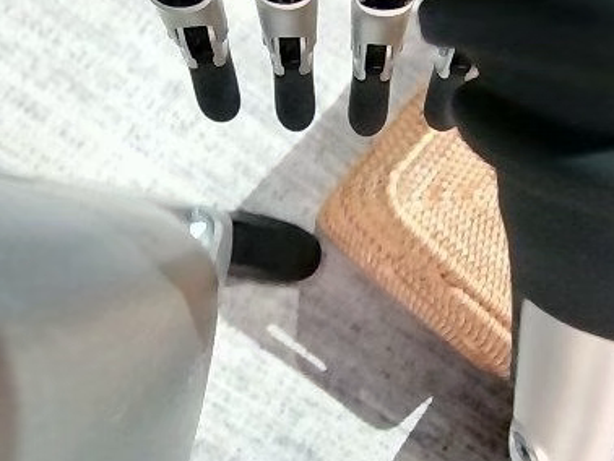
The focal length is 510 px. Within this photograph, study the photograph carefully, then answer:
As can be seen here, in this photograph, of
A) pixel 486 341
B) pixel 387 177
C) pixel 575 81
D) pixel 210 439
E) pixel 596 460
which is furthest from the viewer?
pixel 210 439

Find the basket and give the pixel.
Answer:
(434, 216)

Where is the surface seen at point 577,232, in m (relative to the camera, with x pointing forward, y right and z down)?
(0.062, 0.034, 0.000)

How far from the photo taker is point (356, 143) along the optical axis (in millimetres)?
576

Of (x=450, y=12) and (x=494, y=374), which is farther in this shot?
(x=494, y=374)

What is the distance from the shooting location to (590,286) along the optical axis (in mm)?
64

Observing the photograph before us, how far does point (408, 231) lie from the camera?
317 millimetres

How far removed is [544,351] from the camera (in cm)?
7.4

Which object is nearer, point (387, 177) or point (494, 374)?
point (387, 177)

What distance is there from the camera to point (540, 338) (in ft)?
0.243

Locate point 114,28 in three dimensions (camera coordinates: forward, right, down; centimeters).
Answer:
(54.3, -20.2, -21.3)

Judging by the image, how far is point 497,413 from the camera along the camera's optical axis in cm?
59.4

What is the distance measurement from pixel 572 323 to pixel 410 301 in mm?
482

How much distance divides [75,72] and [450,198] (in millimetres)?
400

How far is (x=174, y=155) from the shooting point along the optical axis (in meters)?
0.542

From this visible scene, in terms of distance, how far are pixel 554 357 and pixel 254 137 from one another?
507 millimetres

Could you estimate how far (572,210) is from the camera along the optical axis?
0.200 feet

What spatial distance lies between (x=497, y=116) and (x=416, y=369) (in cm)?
55.0
